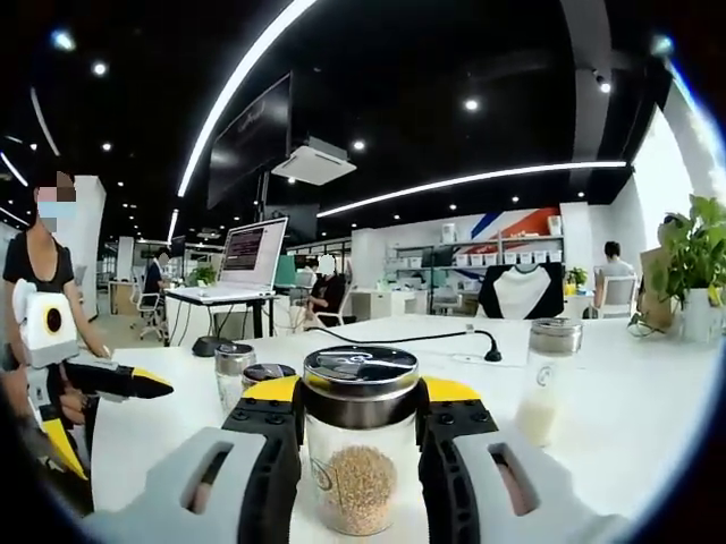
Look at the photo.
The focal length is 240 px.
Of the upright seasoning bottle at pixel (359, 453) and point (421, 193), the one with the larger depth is point (421, 193).
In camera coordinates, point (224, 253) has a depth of 0.85 m.
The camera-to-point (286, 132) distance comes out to 0.56 m.
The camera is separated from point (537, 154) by 2.71 m.
